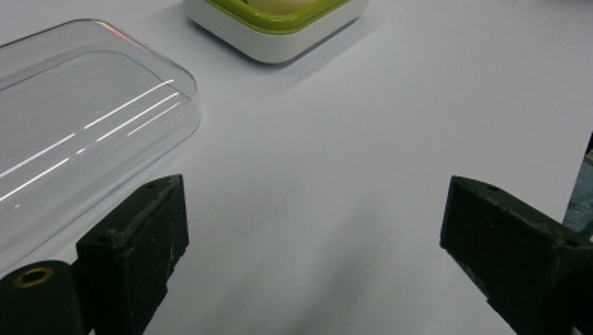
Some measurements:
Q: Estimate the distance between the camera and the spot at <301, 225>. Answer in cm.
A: Roughly 16.1 cm
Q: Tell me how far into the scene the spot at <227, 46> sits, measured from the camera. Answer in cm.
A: Roughly 23.4 cm
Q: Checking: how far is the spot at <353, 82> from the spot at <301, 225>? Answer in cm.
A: Roughly 11.9 cm
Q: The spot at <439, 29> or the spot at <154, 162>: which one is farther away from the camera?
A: The spot at <439, 29>
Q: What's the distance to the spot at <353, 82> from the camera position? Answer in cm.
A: Roughly 23.2 cm
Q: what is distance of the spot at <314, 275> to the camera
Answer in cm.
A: Roughly 14.8 cm
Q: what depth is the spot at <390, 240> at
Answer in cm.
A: Roughly 16.4 cm
